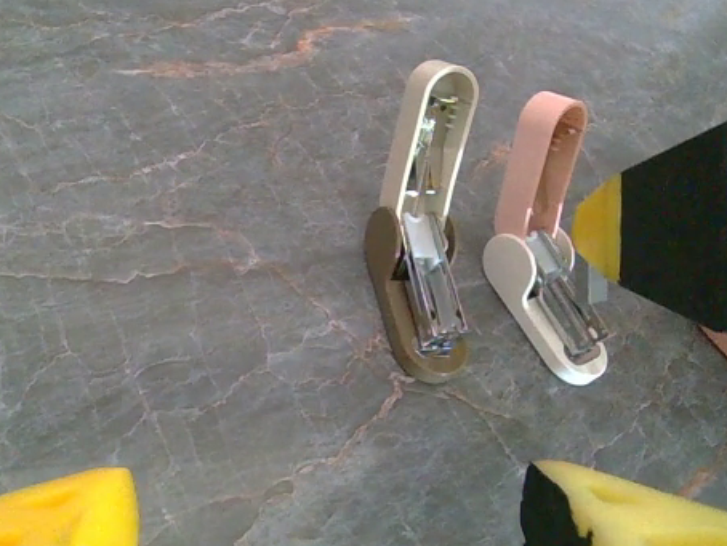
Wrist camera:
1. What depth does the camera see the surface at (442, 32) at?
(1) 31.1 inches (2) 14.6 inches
(2) 14.6 inches
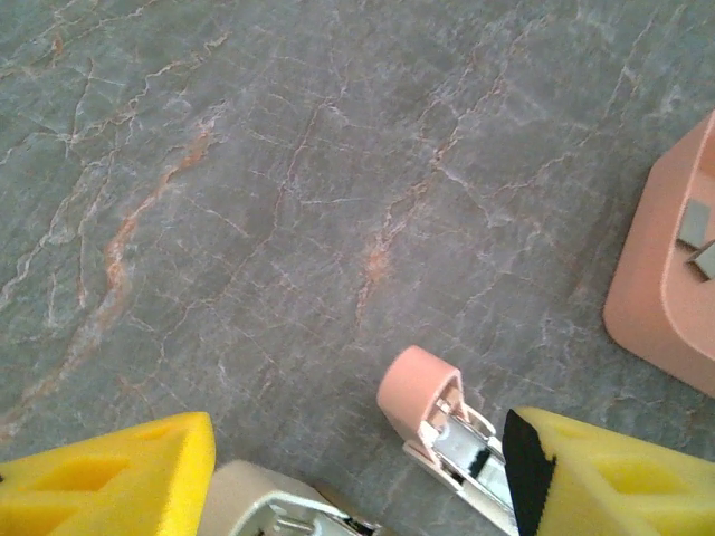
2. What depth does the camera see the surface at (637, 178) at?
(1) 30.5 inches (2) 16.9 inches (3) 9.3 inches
(3) 9.3 inches
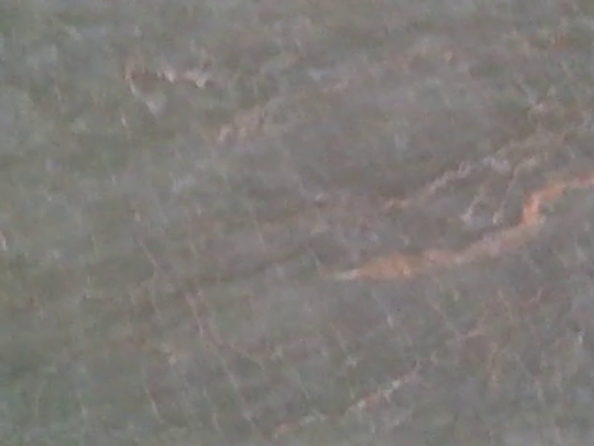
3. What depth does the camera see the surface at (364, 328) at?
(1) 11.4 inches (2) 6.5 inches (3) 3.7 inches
(1) 11.4 inches
